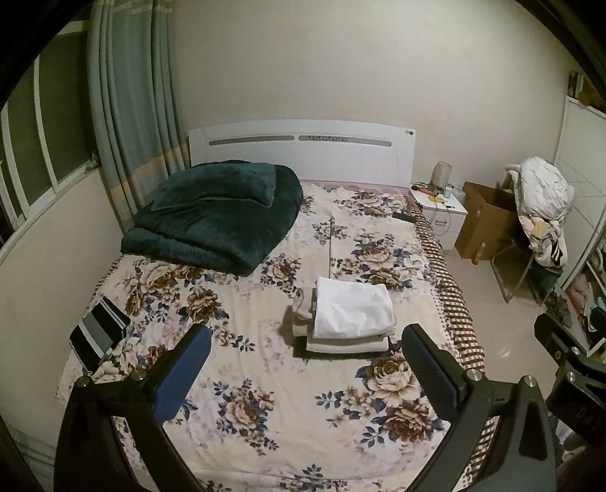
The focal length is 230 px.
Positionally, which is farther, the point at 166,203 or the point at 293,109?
the point at 293,109

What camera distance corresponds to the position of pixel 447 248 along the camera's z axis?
1.955 meters

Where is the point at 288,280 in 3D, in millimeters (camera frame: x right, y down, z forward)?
(-93, 83, 1038)

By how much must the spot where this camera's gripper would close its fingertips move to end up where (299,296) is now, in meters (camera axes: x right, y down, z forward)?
(-0.030, 0.080, 0.637)

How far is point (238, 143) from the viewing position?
5.609ft

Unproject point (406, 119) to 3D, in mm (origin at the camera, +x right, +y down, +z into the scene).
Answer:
(786, -1147, 1502)

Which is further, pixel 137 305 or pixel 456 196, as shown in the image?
pixel 456 196

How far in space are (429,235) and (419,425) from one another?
1112mm

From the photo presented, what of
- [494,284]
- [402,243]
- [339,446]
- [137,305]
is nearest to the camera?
[339,446]

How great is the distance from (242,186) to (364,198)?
0.896 metres

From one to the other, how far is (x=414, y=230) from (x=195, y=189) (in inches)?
53.14

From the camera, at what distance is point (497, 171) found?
5.335 ft

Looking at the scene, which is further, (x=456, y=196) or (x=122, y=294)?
(x=456, y=196)

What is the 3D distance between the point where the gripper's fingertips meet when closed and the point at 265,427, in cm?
65.8

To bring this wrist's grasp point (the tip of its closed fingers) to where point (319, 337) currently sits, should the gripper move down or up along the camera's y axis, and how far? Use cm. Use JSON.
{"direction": "down", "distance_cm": 19.8}

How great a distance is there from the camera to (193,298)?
36.53 inches

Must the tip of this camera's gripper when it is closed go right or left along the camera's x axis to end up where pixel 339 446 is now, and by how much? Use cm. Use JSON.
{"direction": "right", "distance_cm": 9.2}

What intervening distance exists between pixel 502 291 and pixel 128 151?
3.310 metres

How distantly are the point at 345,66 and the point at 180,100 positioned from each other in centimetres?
139.4

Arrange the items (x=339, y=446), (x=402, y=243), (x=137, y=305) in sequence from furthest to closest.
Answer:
(x=402, y=243) → (x=137, y=305) → (x=339, y=446)

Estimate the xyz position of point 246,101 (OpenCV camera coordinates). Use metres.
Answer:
(-0.496, -1.283, 1.485)

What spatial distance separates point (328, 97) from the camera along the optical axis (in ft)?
4.759

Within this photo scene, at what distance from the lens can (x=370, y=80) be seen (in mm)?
1317

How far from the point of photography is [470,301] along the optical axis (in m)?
1.607

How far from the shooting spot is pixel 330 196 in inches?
65.07

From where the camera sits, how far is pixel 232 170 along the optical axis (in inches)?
49.44

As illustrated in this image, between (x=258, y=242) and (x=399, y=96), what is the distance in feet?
5.122
